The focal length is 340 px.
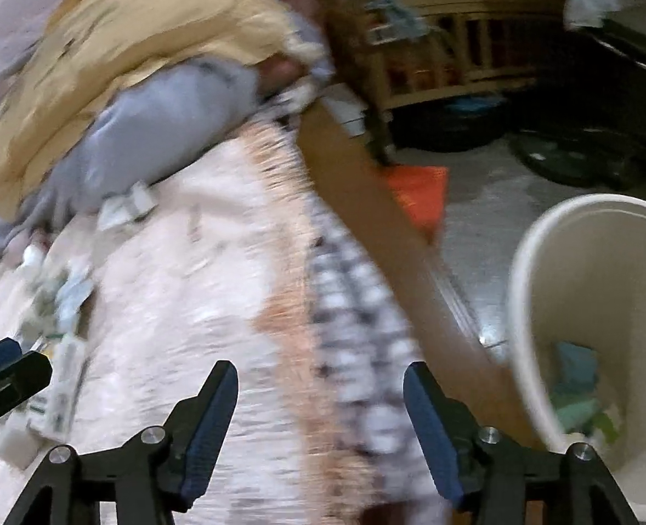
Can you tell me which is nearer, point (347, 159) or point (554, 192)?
point (347, 159)

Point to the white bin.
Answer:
[641,360]

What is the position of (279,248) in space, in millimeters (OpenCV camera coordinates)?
(-33, -11, 262)

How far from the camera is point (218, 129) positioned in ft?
1.334

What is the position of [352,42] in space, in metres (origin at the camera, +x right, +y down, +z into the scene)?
(0.096, -0.686, 0.891)

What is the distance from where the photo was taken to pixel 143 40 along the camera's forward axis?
0.330 metres

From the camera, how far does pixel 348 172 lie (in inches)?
12.95

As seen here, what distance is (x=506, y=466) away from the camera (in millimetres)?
58

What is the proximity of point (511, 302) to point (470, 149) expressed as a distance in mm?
1021

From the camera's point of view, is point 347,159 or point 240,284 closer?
point 240,284

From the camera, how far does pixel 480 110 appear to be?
3.073 ft

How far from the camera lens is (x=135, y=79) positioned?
341 millimetres

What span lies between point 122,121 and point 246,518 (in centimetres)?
42.4

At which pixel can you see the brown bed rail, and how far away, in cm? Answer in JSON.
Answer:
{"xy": [378, 212], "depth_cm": 28.0}

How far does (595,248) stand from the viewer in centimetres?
24.3

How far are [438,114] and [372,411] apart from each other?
40.90 inches

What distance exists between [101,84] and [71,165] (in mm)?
140

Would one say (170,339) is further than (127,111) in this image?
No

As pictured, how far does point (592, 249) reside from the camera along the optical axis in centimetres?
24.3

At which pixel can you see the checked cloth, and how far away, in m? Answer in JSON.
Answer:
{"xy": [356, 333], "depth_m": 0.184}
